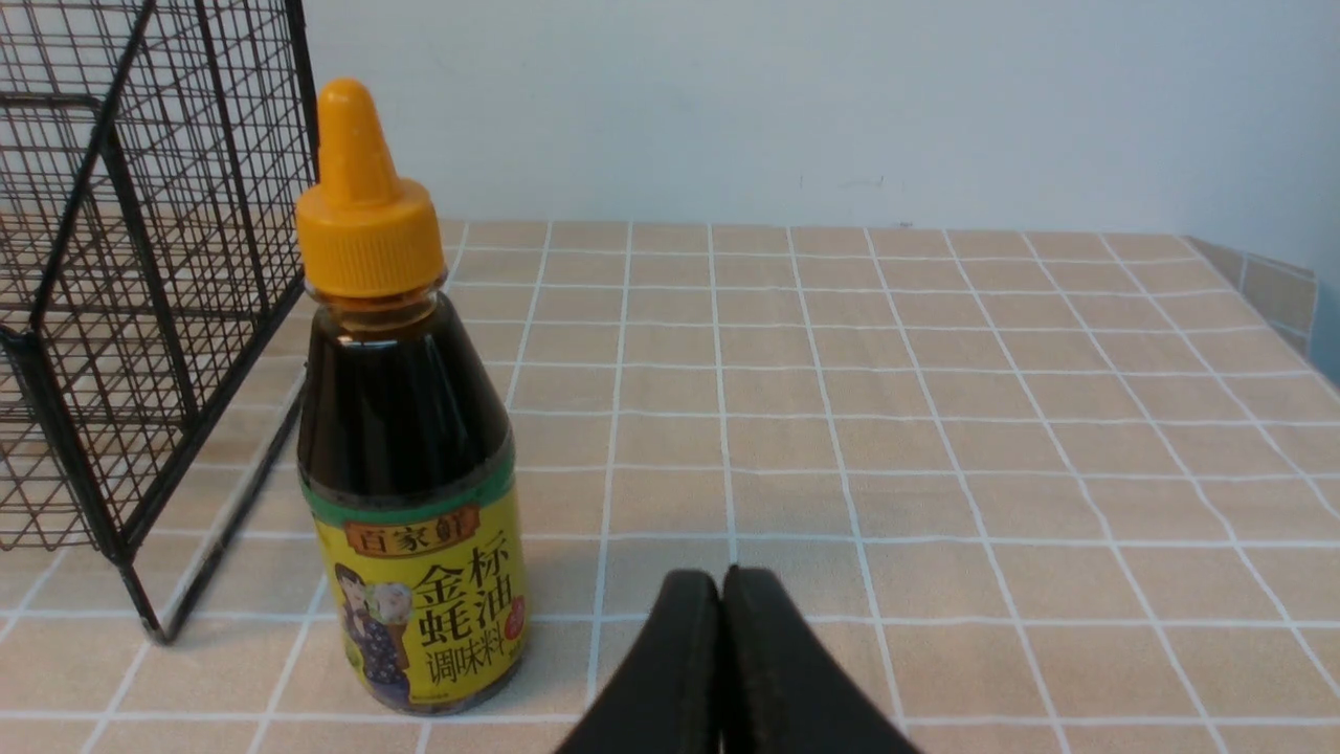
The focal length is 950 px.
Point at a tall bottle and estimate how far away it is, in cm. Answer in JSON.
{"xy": [406, 457], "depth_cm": 23.5}
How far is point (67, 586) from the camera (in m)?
0.334
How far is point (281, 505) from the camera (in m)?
0.372
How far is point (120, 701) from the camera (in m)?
0.296
